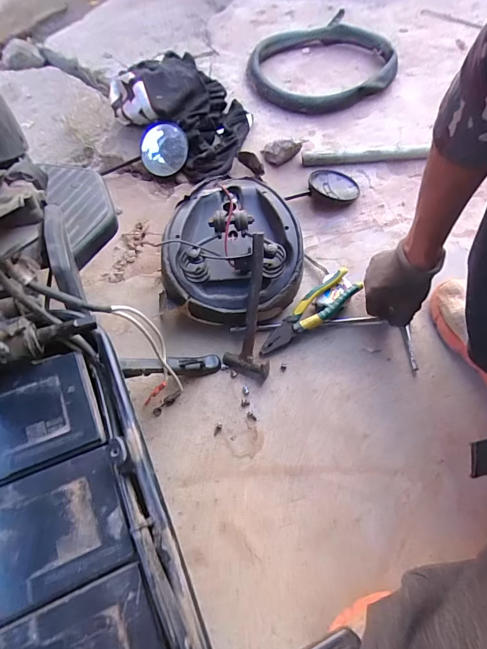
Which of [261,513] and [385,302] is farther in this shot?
[385,302]

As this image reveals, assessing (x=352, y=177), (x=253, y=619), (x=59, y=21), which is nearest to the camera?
(x=253, y=619)

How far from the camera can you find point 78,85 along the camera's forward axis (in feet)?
3.56

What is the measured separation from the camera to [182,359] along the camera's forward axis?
577 mm

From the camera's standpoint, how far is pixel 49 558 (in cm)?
30.1

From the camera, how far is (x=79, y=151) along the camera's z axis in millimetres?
1018

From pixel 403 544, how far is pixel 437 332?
1.044 feet

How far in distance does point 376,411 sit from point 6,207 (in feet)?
1.71

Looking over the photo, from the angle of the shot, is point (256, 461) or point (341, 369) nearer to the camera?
point (256, 461)

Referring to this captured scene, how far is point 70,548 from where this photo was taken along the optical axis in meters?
0.31

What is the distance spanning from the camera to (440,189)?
1.397ft

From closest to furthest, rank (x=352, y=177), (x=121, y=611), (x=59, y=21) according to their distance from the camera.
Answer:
1. (x=121, y=611)
2. (x=352, y=177)
3. (x=59, y=21)

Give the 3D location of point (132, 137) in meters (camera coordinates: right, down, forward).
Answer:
(-0.239, -0.404, 0.817)

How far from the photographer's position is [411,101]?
2.790 feet

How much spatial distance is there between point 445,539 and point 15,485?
0.50 meters

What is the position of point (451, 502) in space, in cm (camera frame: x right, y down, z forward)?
(27.9, 23.9, 50.9)

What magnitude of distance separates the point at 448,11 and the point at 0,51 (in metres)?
1.26

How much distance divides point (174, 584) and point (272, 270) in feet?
1.38

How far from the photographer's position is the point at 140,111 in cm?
76.1

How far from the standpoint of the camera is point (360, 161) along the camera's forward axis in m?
0.78

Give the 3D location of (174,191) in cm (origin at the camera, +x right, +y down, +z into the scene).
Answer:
(-14.3, -27.3, 78.0)

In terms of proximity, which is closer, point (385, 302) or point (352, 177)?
point (385, 302)

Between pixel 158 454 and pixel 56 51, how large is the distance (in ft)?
4.18
